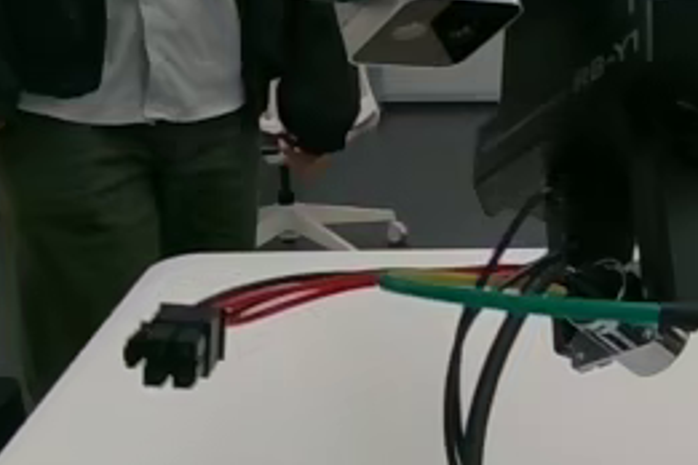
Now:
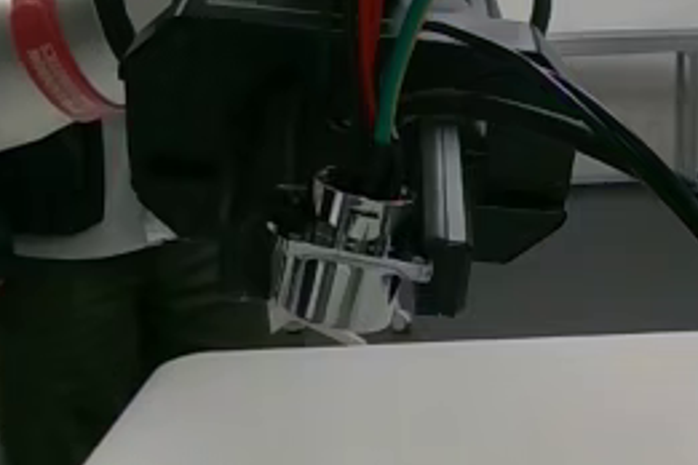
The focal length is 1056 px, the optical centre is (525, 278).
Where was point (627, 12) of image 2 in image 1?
out of view
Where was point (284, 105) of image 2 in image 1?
moved
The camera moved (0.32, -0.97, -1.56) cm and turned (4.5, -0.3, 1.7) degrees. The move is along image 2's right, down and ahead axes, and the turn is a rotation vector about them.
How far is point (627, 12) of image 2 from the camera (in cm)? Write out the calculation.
Match in image 1: out of view, so can't triangulate
Depth ≈ 522.1 cm
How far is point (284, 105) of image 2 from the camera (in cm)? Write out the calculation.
Match in image 1: it moved, so can't triangulate
Depth ≈ 26.9 cm
